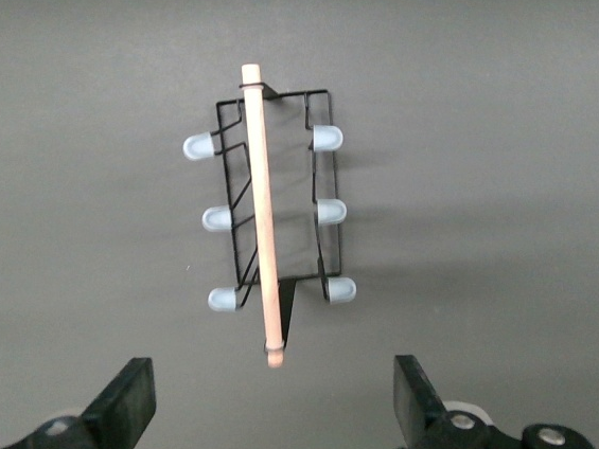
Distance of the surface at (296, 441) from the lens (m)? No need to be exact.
The camera is 0.57 m from the surface at (296, 441).
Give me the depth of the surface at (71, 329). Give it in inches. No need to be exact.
The surface at (71, 329) sits about 21 in away.
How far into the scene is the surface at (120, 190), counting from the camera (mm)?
Around 500 mm.
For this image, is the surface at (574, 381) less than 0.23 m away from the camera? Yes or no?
no
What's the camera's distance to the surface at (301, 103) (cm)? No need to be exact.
Its depth is about 47 cm.
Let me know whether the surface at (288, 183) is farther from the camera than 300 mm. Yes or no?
yes
